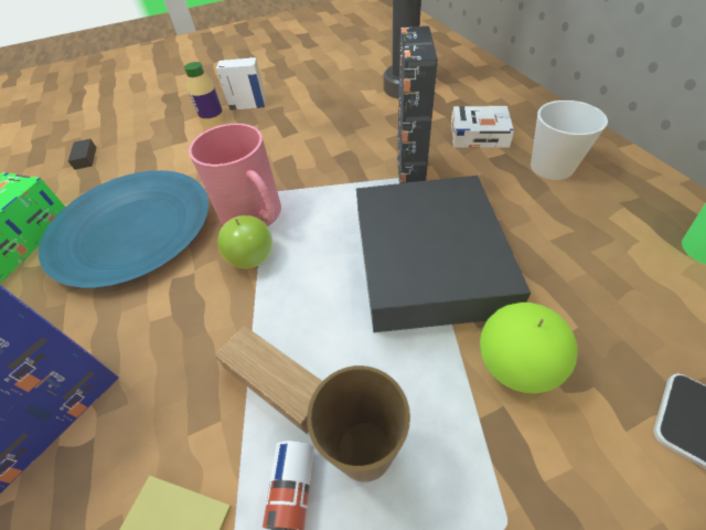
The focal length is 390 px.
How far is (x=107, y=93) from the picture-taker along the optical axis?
2.750 ft

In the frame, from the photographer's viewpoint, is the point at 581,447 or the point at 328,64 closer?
the point at 581,447

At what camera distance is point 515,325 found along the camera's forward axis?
338 mm

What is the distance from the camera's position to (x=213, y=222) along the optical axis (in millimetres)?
556

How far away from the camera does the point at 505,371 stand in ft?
1.111

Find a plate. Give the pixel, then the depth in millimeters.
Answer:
[122,229], 555 millimeters

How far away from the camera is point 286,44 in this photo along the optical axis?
3.070 ft

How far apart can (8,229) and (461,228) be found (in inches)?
22.86

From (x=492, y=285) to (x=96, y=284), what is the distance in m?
0.461

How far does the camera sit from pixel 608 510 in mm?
311

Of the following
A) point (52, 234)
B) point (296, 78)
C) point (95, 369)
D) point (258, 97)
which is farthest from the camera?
point (296, 78)

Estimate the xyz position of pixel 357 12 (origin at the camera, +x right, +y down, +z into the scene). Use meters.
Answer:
(0.013, -0.674, 1.036)

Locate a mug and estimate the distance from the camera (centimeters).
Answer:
[237, 176], 46.5 centimeters

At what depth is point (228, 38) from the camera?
98.7 cm

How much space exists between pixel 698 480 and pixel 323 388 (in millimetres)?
319

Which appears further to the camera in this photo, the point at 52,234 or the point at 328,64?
the point at 328,64

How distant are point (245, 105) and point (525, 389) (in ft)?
2.245

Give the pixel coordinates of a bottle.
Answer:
(203,95)

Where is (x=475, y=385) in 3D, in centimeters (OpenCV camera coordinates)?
(12.1, 11.9, 38.1)

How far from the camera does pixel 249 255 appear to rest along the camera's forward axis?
1.502 feet

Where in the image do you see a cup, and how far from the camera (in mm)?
(564, 147), 513 mm
